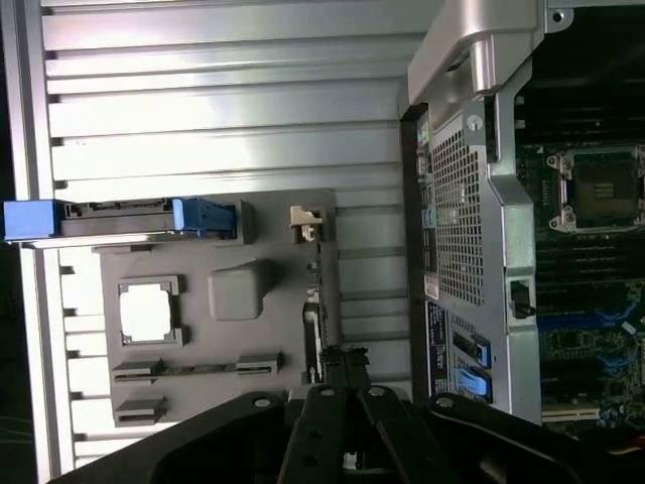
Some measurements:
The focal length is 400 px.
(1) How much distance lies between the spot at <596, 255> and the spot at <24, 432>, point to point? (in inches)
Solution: 62.0
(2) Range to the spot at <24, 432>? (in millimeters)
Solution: 1231
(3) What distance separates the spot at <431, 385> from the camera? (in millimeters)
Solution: 358
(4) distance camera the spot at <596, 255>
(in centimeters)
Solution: 35.4
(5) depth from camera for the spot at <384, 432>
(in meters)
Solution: 0.086
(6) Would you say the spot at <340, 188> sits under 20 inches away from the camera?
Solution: Yes.
